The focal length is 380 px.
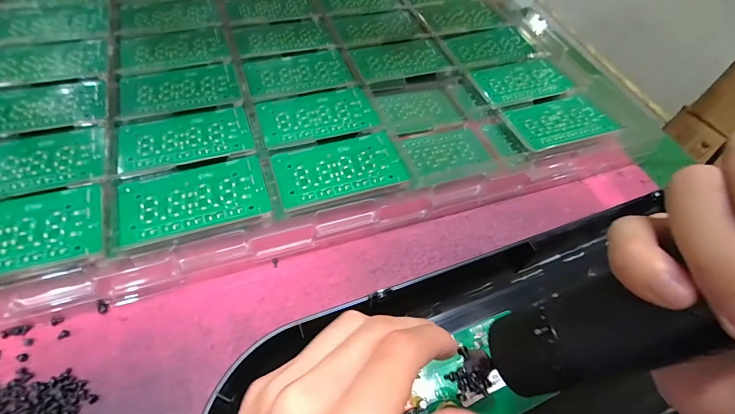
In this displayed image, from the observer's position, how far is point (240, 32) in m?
0.439

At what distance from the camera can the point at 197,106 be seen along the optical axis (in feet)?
1.180

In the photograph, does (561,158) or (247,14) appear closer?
(561,158)

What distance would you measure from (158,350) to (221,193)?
4.63 inches

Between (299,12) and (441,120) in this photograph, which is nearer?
(441,120)

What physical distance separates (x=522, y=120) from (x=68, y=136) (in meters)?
0.414

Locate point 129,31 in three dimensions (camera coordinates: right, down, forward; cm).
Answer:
(-25.8, -19.0, 41.7)

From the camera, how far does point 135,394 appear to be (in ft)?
0.782

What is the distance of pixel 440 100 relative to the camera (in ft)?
1.377

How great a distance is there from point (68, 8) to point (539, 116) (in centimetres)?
52.4

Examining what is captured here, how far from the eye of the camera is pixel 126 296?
0.269 m

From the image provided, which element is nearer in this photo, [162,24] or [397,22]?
[162,24]

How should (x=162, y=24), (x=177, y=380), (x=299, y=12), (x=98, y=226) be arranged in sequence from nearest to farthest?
1. (x=177, y=380)
2. (x=98, y=226)
3. (x=162, y=24)
4. (x=299, y=12)

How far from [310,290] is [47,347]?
17.0 centimetres

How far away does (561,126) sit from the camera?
384 mm

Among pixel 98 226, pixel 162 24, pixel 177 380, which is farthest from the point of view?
pixel 162 24

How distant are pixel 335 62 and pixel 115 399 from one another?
13.73 inches

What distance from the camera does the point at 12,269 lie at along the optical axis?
0.251 meters

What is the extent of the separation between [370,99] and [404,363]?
292mm

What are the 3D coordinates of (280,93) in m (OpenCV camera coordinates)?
(-0.086, -0.112, 0.380)

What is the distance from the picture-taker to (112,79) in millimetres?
368

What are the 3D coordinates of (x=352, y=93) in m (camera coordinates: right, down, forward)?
(-0.015, -0.115, 0.387)

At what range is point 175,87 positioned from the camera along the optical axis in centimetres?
37.0
